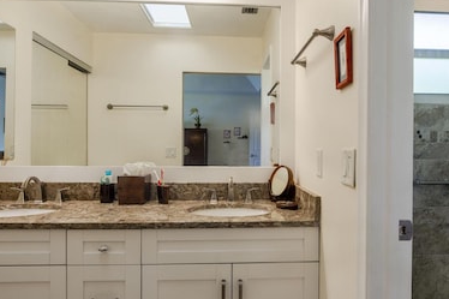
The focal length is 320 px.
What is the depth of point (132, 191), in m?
1.678
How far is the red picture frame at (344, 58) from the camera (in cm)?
104.0
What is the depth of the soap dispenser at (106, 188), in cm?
170.4
